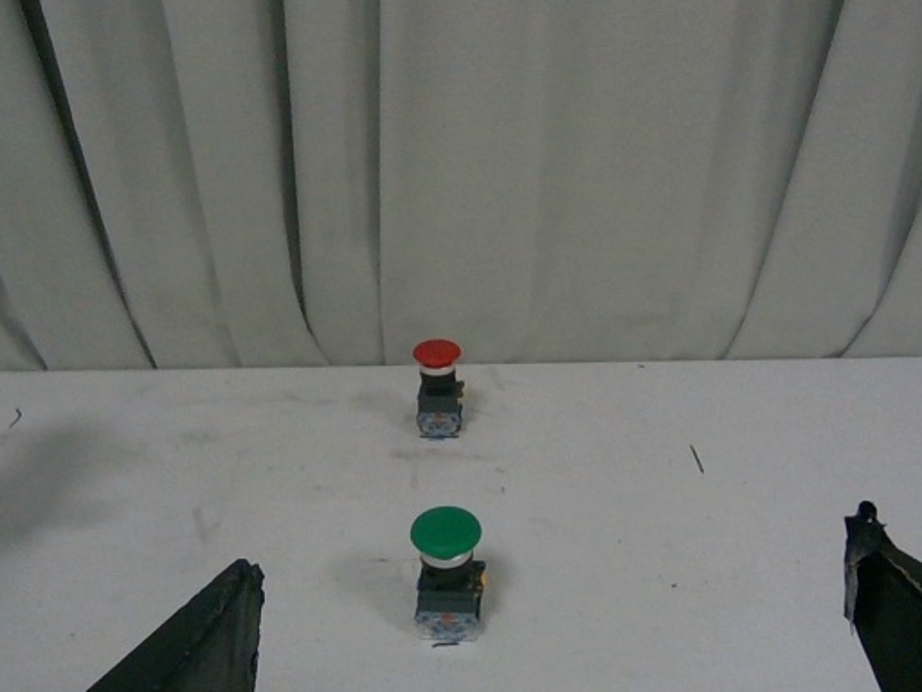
Q1. Is the green button to the gripper's left or to its right?
A1. left

Q2. With 40 cm more along my pointing direction, would I still be short of the green button? True or false?
A2. false

